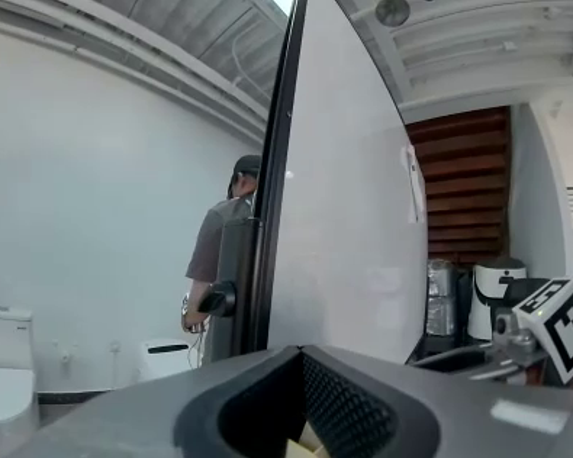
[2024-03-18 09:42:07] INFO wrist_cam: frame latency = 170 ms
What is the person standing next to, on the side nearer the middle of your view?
A large white board

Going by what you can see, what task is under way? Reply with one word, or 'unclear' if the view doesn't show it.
Unclear

How far away from the viewer does pixel [163, 90] sit? Report lengths in cm. Use a full sentence.
Looking through the camera, pixel [163, 90] is about 182cm away.

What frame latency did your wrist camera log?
170 ms

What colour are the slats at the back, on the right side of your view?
The slats are reddish brown.

Estimate depth: pixel [212, 51]. Report lengths in cm. Use a full sentence.
Along the camera's viewing axis, pixel [212, 51] is 167cm out.

What depth does the camera see the whiteboard at [350, 219] at? Report lengths in cm. Use a full sentence.
From the viewpoint of this photo, the whiteboard at [350, 219] is 29cm away.

